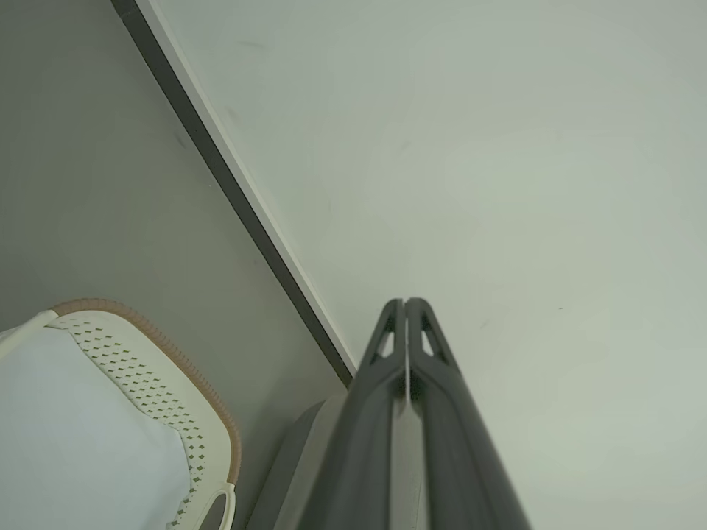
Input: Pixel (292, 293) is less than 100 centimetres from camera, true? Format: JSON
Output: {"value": true}
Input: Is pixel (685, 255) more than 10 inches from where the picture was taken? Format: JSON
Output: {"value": true}
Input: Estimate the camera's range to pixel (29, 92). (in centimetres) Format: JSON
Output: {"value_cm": 47.8}
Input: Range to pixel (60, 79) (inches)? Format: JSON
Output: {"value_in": 20.3}
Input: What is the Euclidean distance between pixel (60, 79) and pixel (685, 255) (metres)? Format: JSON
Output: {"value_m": 1.017}
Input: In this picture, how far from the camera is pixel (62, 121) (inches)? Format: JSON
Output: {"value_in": 20.1}
